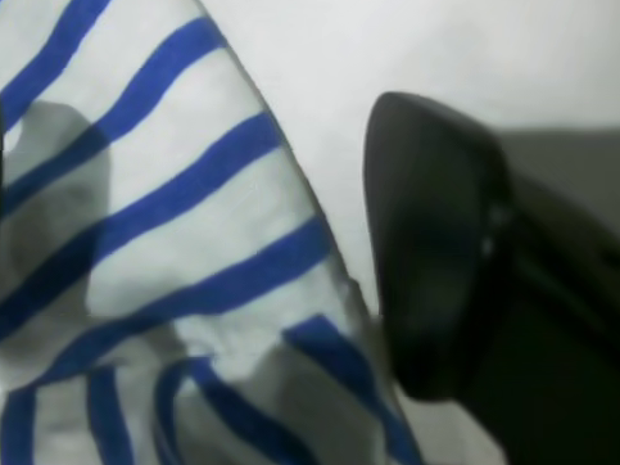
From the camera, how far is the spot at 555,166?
about 132 mm
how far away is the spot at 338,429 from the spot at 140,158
about 62 mm
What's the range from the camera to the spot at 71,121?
about 133 mm
